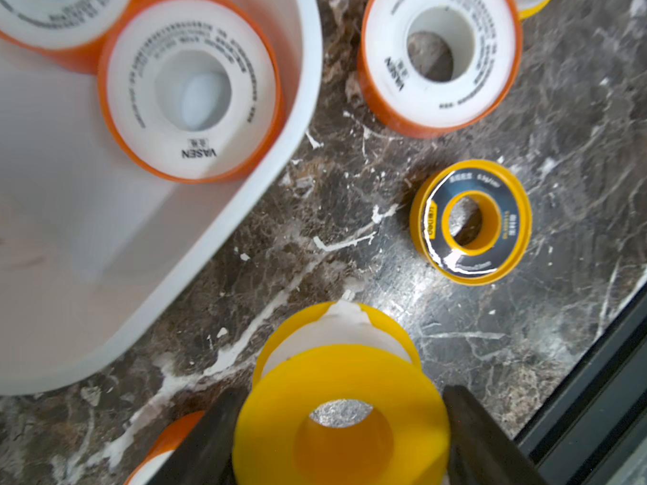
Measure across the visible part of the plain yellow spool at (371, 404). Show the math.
Real size: about 5.1 cm
Edges: (243, 404), (443, 404)
Apparent size = 443 - 243 = 200 px
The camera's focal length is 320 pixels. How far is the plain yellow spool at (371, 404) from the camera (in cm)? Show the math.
Depth = focal length * real size / apparent size = 320 * 5.1 / 200 = 8.2 cm
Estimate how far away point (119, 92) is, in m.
0.13
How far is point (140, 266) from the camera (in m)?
0.16
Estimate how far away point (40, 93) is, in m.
0.15
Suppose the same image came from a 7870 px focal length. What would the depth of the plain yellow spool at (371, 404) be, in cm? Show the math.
Depth = focal length * real size / apparent size = 7870 * 5.1 / 200 = 200.7 cm
